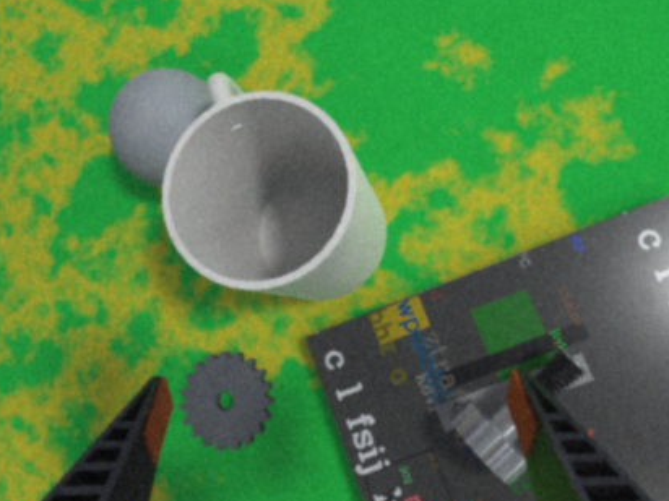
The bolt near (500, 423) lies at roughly 245 mm from the camera.
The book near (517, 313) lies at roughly 275 mm from the camera.
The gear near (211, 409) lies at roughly 309 mm from the camera.
